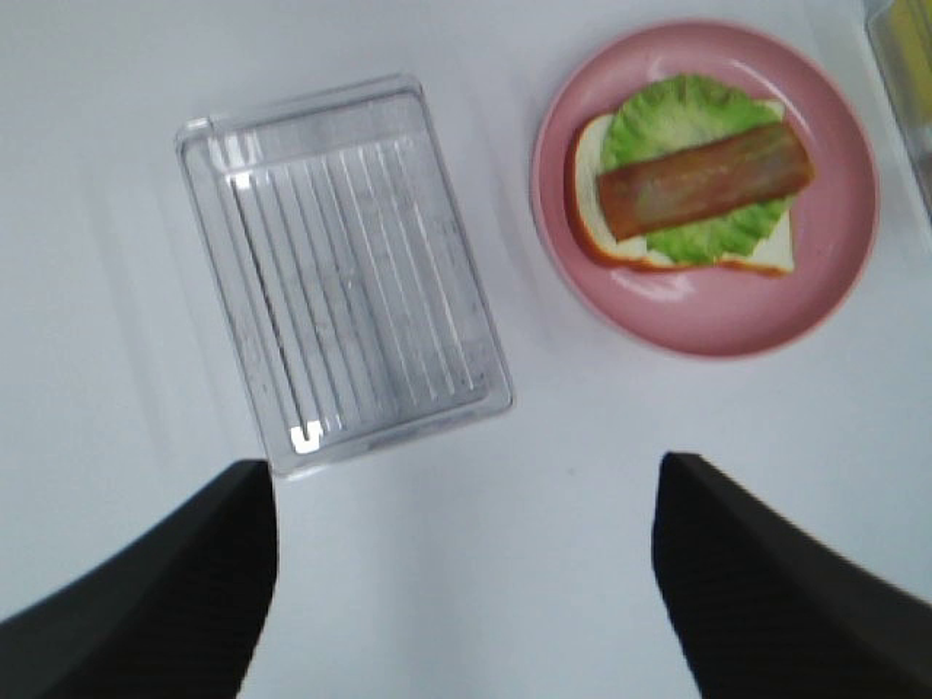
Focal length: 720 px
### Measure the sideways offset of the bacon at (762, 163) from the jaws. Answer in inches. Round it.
Right by 7 in.

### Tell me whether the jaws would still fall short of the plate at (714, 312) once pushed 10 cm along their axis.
Yes.

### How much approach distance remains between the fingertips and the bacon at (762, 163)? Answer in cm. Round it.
Roughly 32 cm.

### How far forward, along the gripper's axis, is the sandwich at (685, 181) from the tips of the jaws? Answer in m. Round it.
Roughly 0.31 m.

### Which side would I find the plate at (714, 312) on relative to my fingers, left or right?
Right.

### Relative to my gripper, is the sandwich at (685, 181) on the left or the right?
Right.

